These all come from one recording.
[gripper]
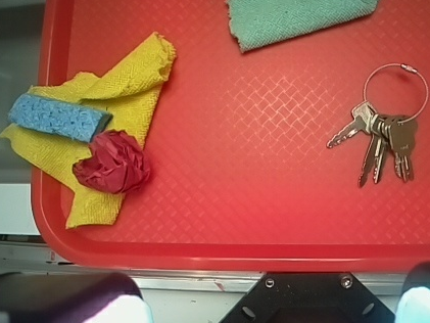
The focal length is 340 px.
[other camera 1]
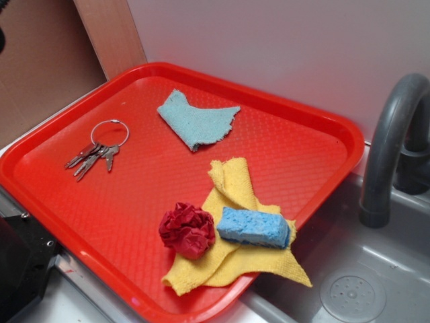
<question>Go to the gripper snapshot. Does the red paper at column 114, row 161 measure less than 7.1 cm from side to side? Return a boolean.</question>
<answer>True</answer>
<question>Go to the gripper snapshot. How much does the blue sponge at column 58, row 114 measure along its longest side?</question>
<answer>7.2 cm.</answer>
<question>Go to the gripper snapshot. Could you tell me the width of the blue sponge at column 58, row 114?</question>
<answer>2.6 cm.</answer>
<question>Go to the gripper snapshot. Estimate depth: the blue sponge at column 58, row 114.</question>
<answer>25.4 cm.</answer>
